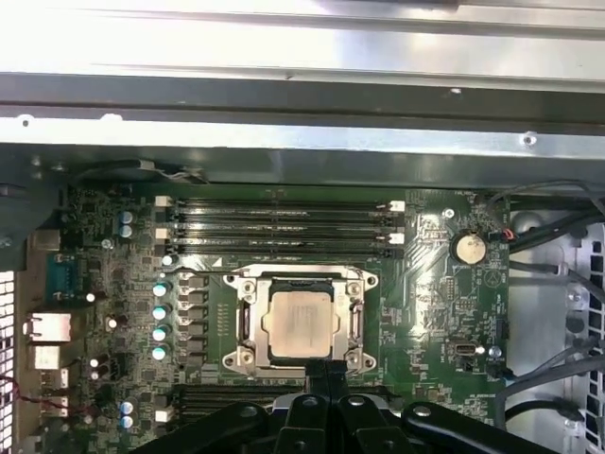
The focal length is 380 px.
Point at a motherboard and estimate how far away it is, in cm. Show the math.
Location: (194, 297)
Opposite edges: (28, 318), (506, 318)
Span in pixels = 506 − 28 = 478 px
Physical span ≈ 30.3 cm
Distance = focal length × physical span ÷ span in pixels = 380 × 30.3 ÷ 478 = 24.1 cm
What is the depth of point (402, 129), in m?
0.10
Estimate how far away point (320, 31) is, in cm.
27.6
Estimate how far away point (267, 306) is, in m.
0.24
